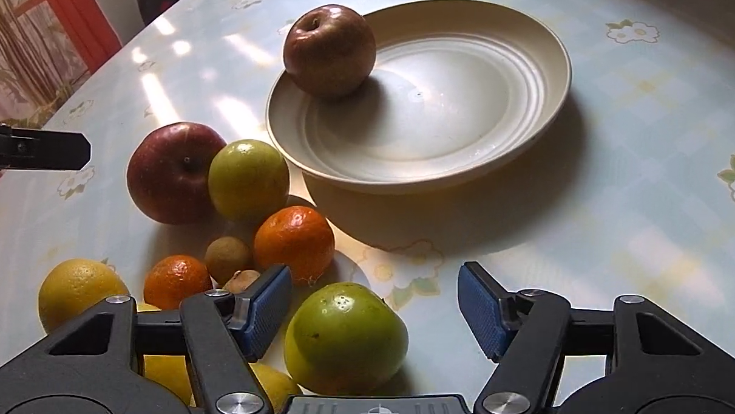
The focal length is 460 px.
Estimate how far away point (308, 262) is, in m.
0.211
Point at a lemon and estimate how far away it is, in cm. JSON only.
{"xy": [76, 290], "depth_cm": 18.7}
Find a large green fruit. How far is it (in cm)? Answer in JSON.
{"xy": [344, 339], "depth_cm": 13.1}
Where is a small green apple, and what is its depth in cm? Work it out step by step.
Position in the image: (248, 179)
Endpoints: (248, 139), (248, 223)
Span in pixels = 223 - 139 = 84 px
Physical span ≈ 4.7 cm
Depth = focal length * physical span / span in pixels = 460 * 4.7 / 84 = 25.7 cm
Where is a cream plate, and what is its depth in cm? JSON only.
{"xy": [456, 129], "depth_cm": 27.4}
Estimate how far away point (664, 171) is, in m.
0.215
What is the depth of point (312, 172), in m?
0.240
